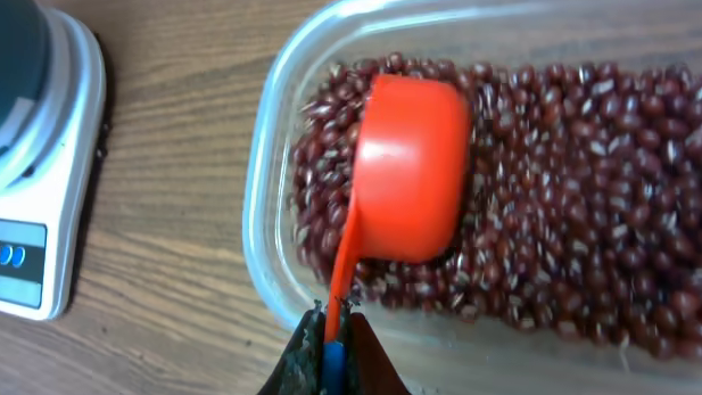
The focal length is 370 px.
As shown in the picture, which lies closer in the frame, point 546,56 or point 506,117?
point 506,117

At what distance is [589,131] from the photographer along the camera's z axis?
12.3 cm

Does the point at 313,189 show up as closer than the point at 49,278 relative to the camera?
Yes

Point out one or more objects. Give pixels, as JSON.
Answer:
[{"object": "orange scoop", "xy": [413, 169]}, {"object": "clear tub", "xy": [265, 208]}]

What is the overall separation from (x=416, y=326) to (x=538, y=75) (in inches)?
4.41

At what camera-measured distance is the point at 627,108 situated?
119 mm

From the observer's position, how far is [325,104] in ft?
0.46

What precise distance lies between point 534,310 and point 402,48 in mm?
137

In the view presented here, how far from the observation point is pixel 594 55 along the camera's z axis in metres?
0.16

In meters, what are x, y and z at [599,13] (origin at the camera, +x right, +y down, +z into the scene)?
(0.108, -0.080, 0.161)

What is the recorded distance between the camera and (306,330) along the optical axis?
0.259ft

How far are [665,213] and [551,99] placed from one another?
49 millimetres

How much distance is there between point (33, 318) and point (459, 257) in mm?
270

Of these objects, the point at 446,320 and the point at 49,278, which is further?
the point at 49,278

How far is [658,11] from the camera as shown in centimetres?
15.4

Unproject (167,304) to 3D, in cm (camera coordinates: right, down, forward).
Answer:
(-10.8, 6.3, 21.5)

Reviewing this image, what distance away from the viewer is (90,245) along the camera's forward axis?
0.25 meters

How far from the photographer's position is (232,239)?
20.7 centimetres
